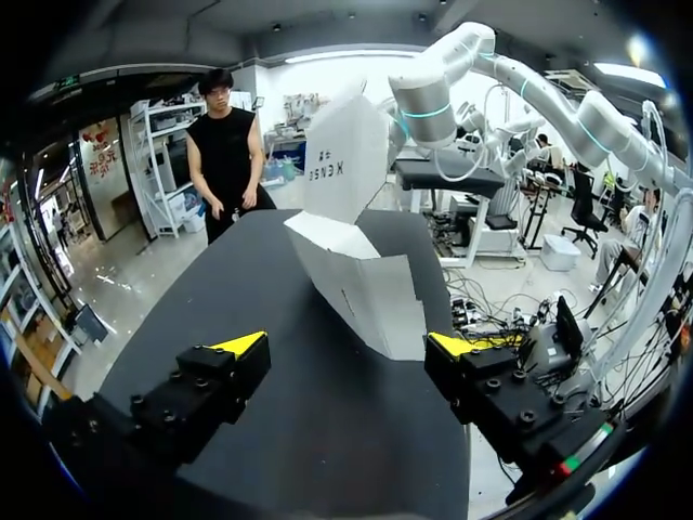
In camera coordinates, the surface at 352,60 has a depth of 3.384 metres.
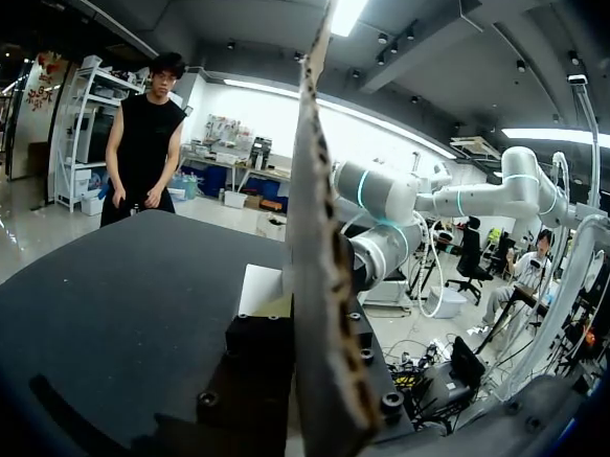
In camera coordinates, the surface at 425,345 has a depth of 1.403 metres.
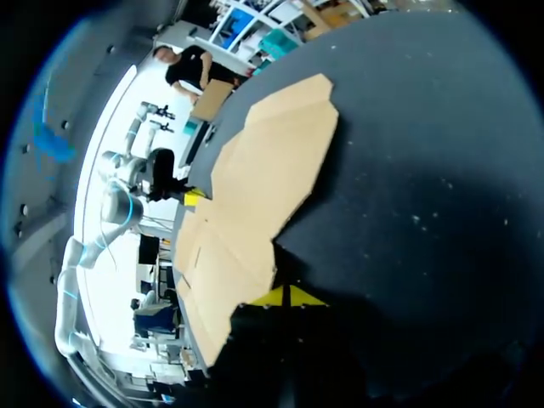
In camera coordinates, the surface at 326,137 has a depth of 0.114 metres.
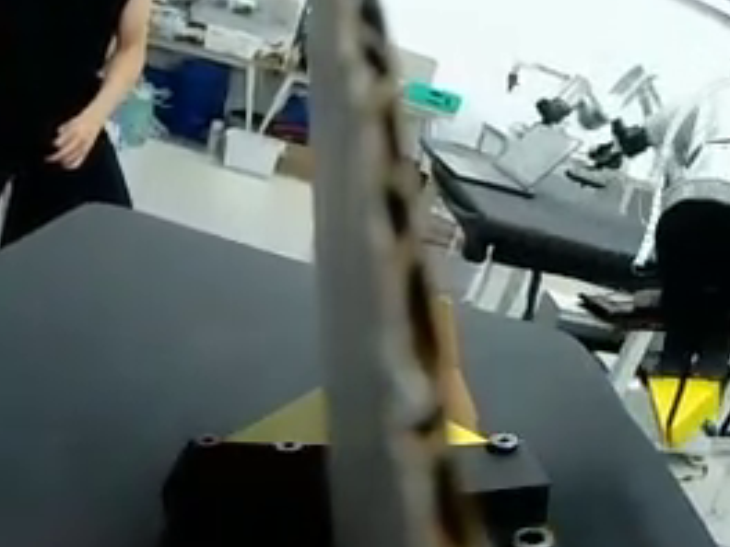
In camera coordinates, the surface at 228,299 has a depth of 0.583 metres.
